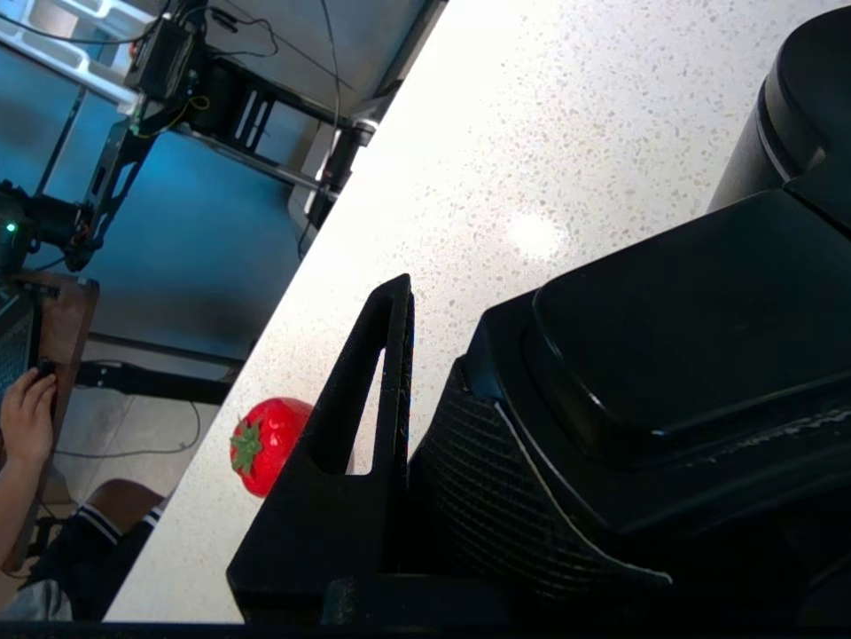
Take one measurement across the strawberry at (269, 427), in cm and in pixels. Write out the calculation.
Actual size ≈ 6.8 cm
Endpoints: (242, 480), (286, 397)
Size in pixels = sqrt((286 - 242)^2 + (480 - 397)^2) = 94 px
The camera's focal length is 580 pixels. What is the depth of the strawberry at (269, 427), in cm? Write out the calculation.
Distance = focal length * actual size / size in pixels = 580 * 6.8 / 94 = 42.0 cm
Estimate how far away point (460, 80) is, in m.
0.465
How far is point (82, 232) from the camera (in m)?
1.073
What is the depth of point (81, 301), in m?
1.048
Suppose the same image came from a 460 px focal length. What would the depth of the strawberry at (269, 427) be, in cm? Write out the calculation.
Distance = focal length * actual size / size in pixels = 460 * 6.8 / 94 = 33.3 cm
